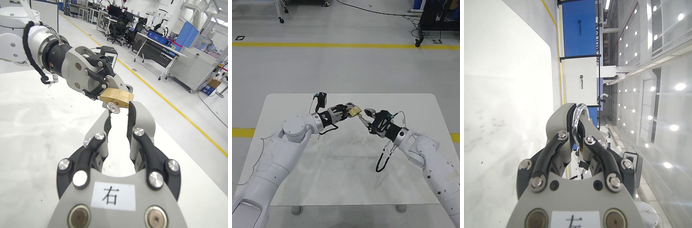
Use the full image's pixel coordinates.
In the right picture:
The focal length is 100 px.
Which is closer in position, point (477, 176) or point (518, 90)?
point (477, 176)

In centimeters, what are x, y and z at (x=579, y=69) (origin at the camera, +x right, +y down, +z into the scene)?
(4.7, -128.6, 295.7)

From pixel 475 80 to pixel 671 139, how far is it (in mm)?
5602

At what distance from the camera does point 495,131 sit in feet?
0.783

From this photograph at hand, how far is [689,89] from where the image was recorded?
327.1 centimetres

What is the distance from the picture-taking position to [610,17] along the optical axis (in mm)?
6328

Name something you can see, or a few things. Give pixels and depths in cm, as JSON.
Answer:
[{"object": "blue-and-white panel", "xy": [578, 27], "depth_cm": 265.8}, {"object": "steel shackle", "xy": [579, 112], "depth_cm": 12.3}]

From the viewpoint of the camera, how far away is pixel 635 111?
6.190 meters

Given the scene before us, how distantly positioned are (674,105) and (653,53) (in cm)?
245.8

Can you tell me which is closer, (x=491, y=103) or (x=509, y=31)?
(x=491, y=103)

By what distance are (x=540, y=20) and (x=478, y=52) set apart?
226.7cm

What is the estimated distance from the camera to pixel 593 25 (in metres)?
2.600

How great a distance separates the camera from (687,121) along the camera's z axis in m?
3.401

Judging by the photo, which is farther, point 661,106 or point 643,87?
point 643,87

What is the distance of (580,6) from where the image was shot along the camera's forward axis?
2.482 m

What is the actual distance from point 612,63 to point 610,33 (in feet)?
6.546

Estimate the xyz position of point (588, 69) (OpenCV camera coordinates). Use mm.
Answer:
(286, -1279, 2924)

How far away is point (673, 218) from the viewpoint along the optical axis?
351.8cm
